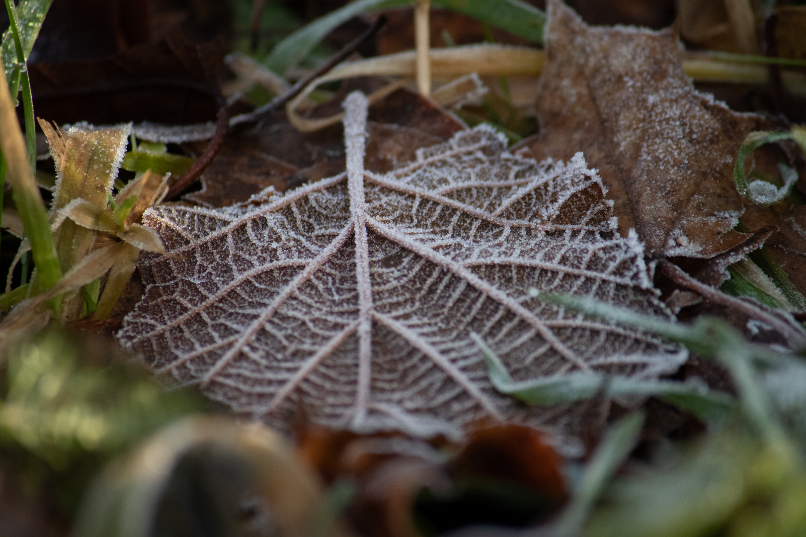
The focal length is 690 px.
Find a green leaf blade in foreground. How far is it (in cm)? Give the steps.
Location: (611, 387)
Edges: (491, 375), (735, 404)
Span in the image = sqrt((735 - 491)^2 + (404 - 375)^2) = 246 px
Actual span ≈ 2.9 cm
Distance = focal length * actual span / span in the image = 690 * 2.9 / 246 = 8.1 cm
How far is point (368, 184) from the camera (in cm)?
11.5
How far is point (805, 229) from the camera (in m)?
0.108
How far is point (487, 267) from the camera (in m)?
0.100
